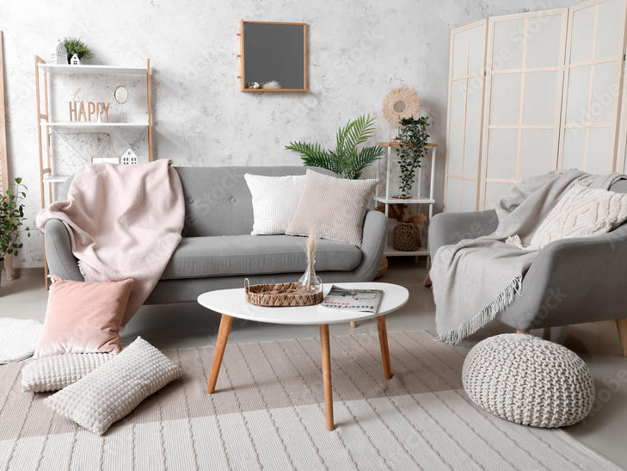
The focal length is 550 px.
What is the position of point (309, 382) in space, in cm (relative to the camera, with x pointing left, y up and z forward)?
(2, -61, 231)

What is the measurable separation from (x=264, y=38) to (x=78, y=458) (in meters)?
3.19

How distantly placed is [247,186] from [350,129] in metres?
1.21

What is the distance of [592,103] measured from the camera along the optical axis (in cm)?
327

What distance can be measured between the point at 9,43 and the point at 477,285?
341cm

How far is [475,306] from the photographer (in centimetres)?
260

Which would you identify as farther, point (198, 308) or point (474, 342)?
point (198, 308)

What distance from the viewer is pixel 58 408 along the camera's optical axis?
1.95 metres

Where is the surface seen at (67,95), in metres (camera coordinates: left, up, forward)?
(1.75, 1.00, 3.75)

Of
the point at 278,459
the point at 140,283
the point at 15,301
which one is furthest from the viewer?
the point at 15,301

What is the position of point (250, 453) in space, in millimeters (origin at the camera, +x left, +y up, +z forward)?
(205, -700, 1782)

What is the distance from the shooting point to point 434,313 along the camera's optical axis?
3.33 metres

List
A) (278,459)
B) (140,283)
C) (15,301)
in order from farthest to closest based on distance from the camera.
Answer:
(15,301)
(140,283)
(278,459)

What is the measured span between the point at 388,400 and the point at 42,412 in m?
1.30

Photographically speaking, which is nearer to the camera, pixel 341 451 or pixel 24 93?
pixel 341 451

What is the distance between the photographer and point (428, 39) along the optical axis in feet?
14.3

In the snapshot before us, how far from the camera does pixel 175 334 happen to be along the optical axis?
9.41ft

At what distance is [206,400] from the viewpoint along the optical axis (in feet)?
6.96

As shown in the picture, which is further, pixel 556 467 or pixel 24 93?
pixel 24 93

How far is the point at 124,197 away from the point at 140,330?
760 mm

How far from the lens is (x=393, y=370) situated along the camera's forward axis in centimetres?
247

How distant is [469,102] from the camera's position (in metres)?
4.09

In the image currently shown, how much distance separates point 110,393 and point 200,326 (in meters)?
1.06
